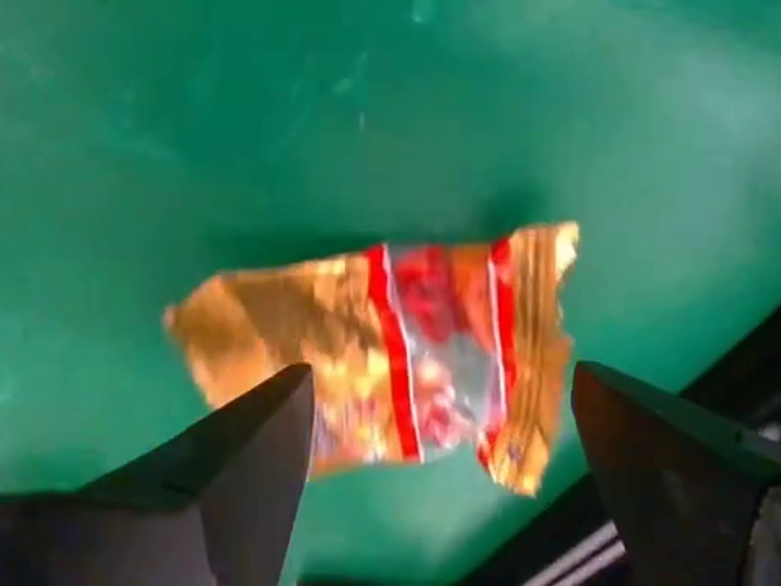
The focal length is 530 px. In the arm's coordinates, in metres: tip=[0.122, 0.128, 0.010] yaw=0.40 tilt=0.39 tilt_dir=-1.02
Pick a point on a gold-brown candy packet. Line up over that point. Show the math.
Gold-brown candy packet: pixel (394, 373)
Going straight down, the gripper lands at: (453, 382)
Error right in the image ≈ -0.012 m
Error up in the image ≈ 0.001 m
Image right, in the arm's axes = (cos(yaw), sin(yaw)) = (cos(0.40), sin(0.40)) = (0.921, 0.389)
Image up, in the arm's axes = (-sin(yaw), cos(yaw)) = (-0.389, 0.921)
Move = error right × image right + error up × image up = -0.012 × (0.921, 0.389) + 0.001 × (-0.389, 0.921) = (-0.011, -0.004) m
Goal = tip + move = (0.122, 0.128) + (-0.011, -0.004) = (0.111, 0.124) m
Distance to move = √((-0.011)² + (-0.004)²) = 0.012 m
Lined up before moving (within 0.02 m)? 0.012 < 0.02, so yes
